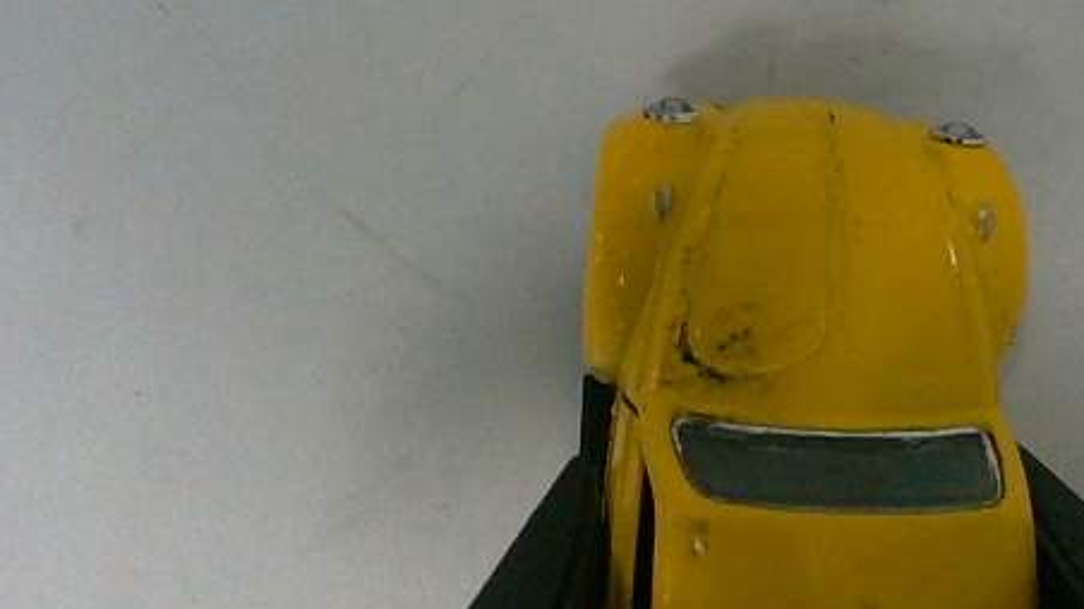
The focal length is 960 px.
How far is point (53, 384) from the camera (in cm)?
10.6
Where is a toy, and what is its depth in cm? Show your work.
Pixel: (828, 466)
Endpoints: (609, 464), (1019, 460)
Span in the image = √((1019 - 609)² + (464 - 460)²) = 410 px
Physical span ≈ 3.6 cm
Distance from the camera = focal length · physical span / span in the image = 960 · 3.6 / 410 = 8.4 cm
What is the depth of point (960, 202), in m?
0.092
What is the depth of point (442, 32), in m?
0.110
